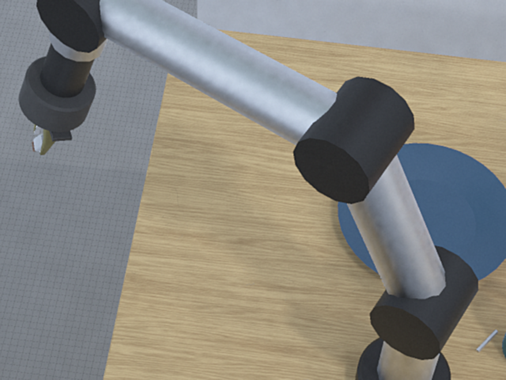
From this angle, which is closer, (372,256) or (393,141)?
(393,141)

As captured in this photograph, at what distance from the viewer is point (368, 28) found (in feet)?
6.986

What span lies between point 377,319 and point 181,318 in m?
0.298

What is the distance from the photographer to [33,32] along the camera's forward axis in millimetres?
2763

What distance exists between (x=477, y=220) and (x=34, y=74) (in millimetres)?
580

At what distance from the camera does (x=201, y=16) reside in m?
2.153

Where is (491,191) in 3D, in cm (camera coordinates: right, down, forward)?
(30.3, 0.3, 162.7)

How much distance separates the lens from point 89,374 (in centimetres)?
228.7

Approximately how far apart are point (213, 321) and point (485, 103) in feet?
1.642

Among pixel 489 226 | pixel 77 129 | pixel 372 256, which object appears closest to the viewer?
pixel 372 256

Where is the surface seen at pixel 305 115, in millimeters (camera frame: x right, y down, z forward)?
(49, -69, 1186)

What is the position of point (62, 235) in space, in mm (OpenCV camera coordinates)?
(-367, 87, 2458)

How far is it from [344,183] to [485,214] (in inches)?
19.20

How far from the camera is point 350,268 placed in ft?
5.148

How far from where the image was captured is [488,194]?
5.337 ft

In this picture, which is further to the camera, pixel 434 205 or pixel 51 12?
pixel 434 205

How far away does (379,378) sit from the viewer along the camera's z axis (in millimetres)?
1437

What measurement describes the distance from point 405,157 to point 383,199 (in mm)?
463

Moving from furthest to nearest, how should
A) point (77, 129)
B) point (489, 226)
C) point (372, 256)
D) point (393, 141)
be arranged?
point (77, 129)
point (489, 226)
point (372, 256)
point (393, 141)

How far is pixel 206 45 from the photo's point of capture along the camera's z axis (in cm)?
124.6

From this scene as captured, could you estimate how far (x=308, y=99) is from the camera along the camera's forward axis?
119.1cm

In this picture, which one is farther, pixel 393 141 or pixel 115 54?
pixel 115 54

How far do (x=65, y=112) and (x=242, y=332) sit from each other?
332mm
